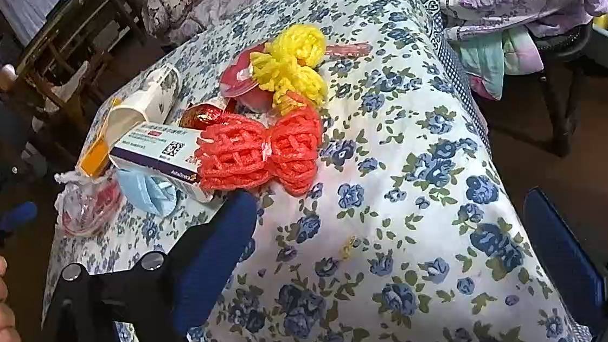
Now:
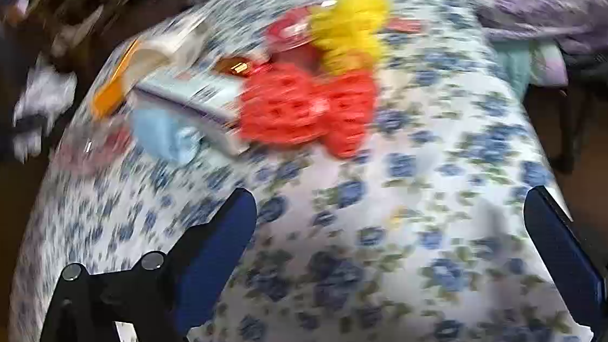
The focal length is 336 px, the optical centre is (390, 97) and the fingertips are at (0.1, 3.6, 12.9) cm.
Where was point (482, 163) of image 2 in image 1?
[428, 184]
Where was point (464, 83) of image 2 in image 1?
[408, 103]
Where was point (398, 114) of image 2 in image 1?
[346, 144]
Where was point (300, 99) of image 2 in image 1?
[247, 146]
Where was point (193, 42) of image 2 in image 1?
[163, 94]
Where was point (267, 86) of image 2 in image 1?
[218, 138]
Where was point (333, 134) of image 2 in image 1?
[282, 175]
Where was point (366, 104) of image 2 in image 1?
[306, 143]
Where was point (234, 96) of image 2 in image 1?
[193, 151]
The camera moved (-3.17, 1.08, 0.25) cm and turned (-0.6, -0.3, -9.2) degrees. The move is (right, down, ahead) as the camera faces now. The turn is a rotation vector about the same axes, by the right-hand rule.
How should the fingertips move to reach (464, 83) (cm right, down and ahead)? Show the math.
Match in image 1: (408, 103)
Lens distortion: small
Corrected for the turn = (408, 103) rotated by (0.6, 0.3, 9.2) degrees = (409, 102)
Disparity in x = 409 - 464 = -55 px
Pixels from centre = 409 - 390 = 19 px
Depth = (focal length * move right - pixels from centre * move ahead) / disparity = (336 * (-3.17) - 19 * 0.25) / (-55) = (-1065.12 - 4.75) / (-55) = -1069.87 / (-55) = 19.5 cm
Right of the camera = (x - centre x) * depth / focal length = (464 - 390) * 19.5 / 336 = 4.3 cm
Down from the camera = (y - centre y) * depth / focal length = (83 - 97) * 19.5 / 336 = -0.8 cm
Offset = (right, down, depth) - fingertips = (4.3, -0.8, 19.5) - (0.1, 3.6, 12.9) = (4.2, -4.4, 6.6) cm
Between the fingers? no
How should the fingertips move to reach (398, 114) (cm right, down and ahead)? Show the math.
Match in image 1: (346, 144)
Lens distortion: small
Corrected for the turn = (346, 144) rotated by (0.6, 0.3, 9.2) degrees = (341, 133)
Disparity in x = 341 - 398 = -57 px
Pixels from centre = 341 - 390 = -49 px
Depth = (focal length * move right - pixels from centre * move ahead) / disparity = (336 * (-3.17) - (-49) * 0.25) / (-57) = (-1065.12 - (-12.25)) / (-57) = -1052.87 / (-57) = 18.5 cm
Right of the camera = (x - centre x) * depth / focal length = (398 - 390) * 18.5 / 336 = 0.4 cm
Down from the camera = (y - centre y) * depth / focal length = (114 - 97) * 18.5 / 336 = 0.9 cm
Offset = (right, down, depth) - fingertips = (0.4, 0.9, 18.5) - (0.1, 3.6, 12.9) = (0.3, -2.7, 5.6) cm
Between the fingers? no
